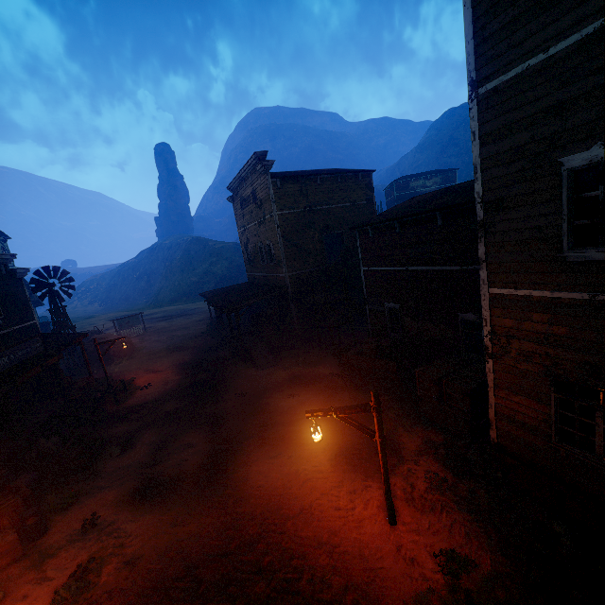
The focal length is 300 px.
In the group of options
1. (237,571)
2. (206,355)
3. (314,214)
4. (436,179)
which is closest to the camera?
(237,571)

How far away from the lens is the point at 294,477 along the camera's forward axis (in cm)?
906

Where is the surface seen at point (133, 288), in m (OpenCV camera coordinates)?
(-40.27, -3.27, 72.19)

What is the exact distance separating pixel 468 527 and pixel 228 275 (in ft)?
191

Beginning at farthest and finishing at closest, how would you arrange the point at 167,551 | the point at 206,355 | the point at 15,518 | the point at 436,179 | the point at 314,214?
the point at 436,179, the point at 206,355, the point at 314,214, the point at 15,518, the point at 167,551

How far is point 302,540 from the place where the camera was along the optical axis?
7102 millimetres

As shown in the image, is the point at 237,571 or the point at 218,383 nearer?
the point at 237,571

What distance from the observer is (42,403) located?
15773 millimetres

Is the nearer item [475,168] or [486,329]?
[475,168]

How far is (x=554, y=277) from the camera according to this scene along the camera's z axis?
5547 millimetres

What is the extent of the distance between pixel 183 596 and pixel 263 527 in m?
2.02

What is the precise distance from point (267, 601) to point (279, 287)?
636 inches

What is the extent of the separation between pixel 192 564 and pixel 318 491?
3404 mm

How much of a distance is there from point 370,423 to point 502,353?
5.74 m

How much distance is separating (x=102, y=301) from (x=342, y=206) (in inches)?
2843

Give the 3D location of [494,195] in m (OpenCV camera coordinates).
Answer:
(3.91, -2.18, 6.14)

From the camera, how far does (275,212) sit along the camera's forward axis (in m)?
19.3

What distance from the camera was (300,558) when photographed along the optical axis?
6703 millimetres

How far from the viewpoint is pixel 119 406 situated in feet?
53.0

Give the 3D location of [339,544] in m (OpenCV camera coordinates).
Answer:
(0.85, 5.48, 6.86)

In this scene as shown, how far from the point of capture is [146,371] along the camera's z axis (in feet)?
70.0

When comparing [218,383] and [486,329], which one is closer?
[486,329]

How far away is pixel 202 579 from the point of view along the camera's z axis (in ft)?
21.7
